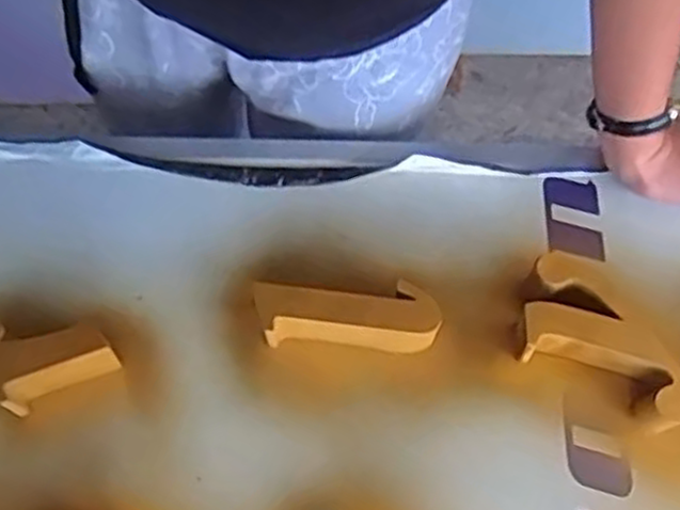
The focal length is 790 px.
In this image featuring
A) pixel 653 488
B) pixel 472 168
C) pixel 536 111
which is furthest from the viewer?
pixel 536 111

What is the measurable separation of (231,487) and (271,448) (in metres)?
0.037

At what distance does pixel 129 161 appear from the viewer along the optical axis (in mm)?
627

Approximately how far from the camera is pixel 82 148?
0.639 m

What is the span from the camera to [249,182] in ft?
2.041

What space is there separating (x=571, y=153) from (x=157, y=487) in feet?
1.357

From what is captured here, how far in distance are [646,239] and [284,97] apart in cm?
31.1

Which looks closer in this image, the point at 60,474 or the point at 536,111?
the point at 60,474

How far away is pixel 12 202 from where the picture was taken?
0.623 metres

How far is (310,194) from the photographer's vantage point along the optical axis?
62.0cm

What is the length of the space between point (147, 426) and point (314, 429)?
117mm

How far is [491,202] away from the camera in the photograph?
0.628 metres

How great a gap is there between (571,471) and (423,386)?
0.113 m

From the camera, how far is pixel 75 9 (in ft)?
2.127

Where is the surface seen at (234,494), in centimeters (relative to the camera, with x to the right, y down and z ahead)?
(-7.1, 16.0, 52.2)

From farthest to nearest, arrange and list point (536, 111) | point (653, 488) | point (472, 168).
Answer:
point (536, 111)
point (472, 168)
point (653, 488)

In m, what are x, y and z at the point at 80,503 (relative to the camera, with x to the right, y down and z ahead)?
(-0.176, 0.168, 0.527)

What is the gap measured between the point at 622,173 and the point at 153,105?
0.438 meters

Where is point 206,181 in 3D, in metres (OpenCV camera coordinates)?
(-0.105, -0.058, 0.619)

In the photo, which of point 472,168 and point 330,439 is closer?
point 330,439

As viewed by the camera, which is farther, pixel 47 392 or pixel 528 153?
pixel 528 153

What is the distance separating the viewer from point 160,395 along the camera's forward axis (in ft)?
1.826

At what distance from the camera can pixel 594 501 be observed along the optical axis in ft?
1.713
